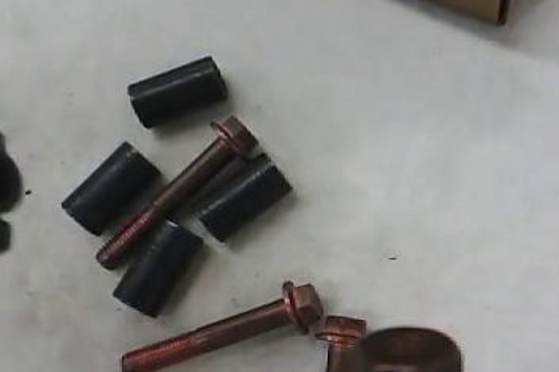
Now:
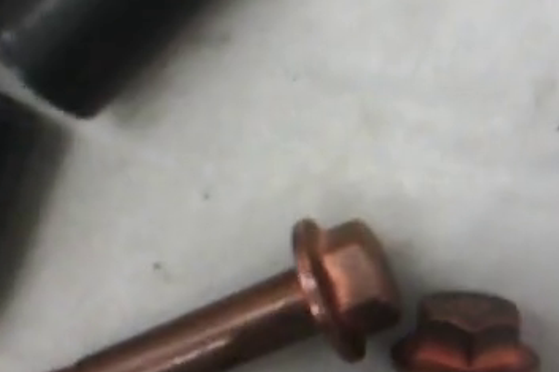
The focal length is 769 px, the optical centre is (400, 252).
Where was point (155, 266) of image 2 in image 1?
[233, 300]
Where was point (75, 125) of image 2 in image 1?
[214, 246]
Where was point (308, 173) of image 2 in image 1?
[295, 270]
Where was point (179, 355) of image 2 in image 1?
[236, 330]
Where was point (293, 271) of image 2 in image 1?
[282, 298]
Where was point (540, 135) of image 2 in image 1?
[385, 263]
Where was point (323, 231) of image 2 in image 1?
[297, 290]
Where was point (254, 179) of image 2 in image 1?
[275, 271]
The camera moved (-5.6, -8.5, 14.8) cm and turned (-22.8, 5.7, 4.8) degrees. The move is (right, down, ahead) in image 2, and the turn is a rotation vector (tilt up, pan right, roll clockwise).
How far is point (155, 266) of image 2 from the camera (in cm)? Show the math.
Same point in image 1: (233, 300)
Lens distortion: small
Without the rotation = (233, 300) rotated by (22.8, -5.7, -4.8) degrees = (130, 0)
Parallax in y = 0 - 266 = -266 px
Pixels from centre = 0 - 252 = -252 px
Depth = (focal length * move down - pixels from centre * move ahead) / parallax = (769 * (-8.5) - (-252) * 14.8) / (-266) = (-6536.5 - (-3729.6)) / (-266) = -2806.9 / (-266) = 10.6 cm
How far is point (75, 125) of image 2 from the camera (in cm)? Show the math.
Same point in image 1: (214, 246)
Lens distortion: small
Without the rotation = (214, 246) rotated by (22.8, -5.7, -4.8) degrees = (96, -62)
Parallax in y = -62 - 125 = -187 px
Pixels from centre = -62 - 252 = -314 px
Depth = (focal length * move down - pixels from centre * move ahead) / parallax = (769 * (-8.5) - (-314) * 14.8) / (-187) = (-6536.5 - (-4647.2)) / (-187) = -1889.3 / (-187) = 10.1 cm
